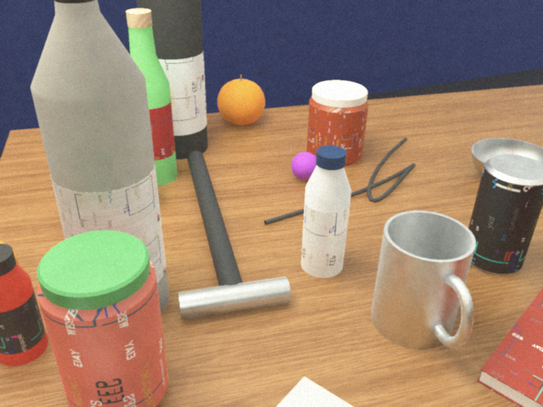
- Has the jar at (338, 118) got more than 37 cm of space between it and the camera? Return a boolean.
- true
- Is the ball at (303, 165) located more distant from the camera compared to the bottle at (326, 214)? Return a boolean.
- true
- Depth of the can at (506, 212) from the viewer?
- 55.0 cm
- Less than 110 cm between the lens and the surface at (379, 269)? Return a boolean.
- true
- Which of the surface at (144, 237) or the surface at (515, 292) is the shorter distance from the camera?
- the surface at (144, 237)
